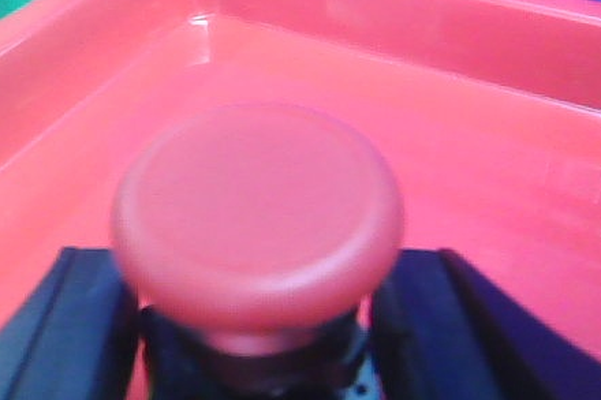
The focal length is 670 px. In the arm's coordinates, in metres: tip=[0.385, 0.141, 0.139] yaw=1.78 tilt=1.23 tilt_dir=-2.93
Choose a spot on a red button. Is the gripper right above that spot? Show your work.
Red button: pixel (258, 221)
Spot straight below the gripper: (257, 288)
Error right in the image ≈ 0.000 m
Error up in the image ≈ -0.015 m, after correcting for the viewing angle (in raw pixels, the point is above the landing spot)
Image right, in the arm's axes = (cos(yaw), sin(yaw)) = (cos(1.78), sin(1.78)) = (-0.208, 0.978)
Image up, in the arm's axes = (-sin(yaw), cos(yaw)) = (-0.978, -0.208)
Move = error right × image right + error up × image up = 0.000 × (-0.208, 0.978) + (-0.015) × (-0.978, -0.208) = (0.015, 0.003) m
Target = tip + move = (0.385, 0.141) + (0.015, 0.003) = (0.400, 0.144) m
Distance to move = √(0.015² + 0.003²) = 0.015 m
Lined up (within 0.02 m)? 0.015 < 0.02, so yes
